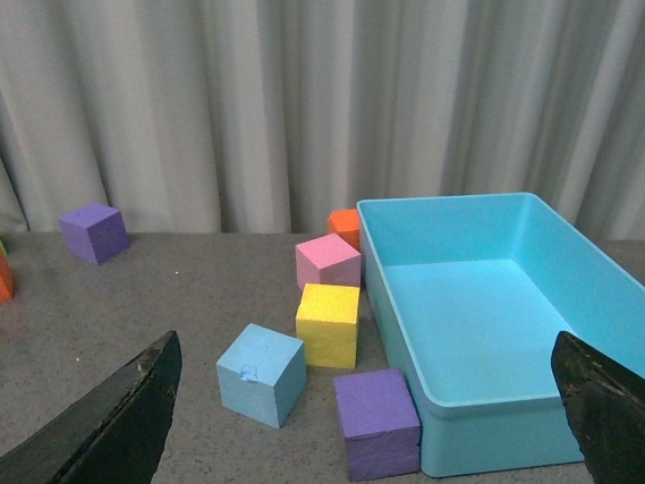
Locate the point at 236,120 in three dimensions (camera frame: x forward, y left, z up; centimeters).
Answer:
(64.1, 12.3, 17.3)

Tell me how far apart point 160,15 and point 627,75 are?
62.0 centimetres

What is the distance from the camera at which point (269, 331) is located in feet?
1.43

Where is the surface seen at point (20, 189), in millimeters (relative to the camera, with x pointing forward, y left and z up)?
(701, 474, 82)

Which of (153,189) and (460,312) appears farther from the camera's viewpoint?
(153,189)

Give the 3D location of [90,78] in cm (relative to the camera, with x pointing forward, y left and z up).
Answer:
(62.5, 32.5, 22.8)

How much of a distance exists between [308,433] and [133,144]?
0.48m

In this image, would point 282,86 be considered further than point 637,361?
Yes

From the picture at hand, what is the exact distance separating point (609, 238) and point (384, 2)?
51.0cm

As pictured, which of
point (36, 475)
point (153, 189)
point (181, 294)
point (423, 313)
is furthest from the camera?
point (153, 189)

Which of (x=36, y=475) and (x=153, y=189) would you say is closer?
(x=36, y=475)

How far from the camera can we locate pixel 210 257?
65.6 centimetres

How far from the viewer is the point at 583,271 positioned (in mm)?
495

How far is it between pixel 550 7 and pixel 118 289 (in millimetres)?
652

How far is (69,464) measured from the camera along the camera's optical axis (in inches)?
2.54

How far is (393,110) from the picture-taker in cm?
68.1

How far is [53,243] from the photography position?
2.273 ft

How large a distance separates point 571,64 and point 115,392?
71.6 cm

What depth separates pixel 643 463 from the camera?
74mm

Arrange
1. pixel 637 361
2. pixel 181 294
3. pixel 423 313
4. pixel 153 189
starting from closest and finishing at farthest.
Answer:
pixel 637 361 → pixel 423 313 → pixel 181 294 → pixel 153 189

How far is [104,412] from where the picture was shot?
74 mm

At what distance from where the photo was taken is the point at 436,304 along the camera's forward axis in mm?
556

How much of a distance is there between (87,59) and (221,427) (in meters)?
0.52
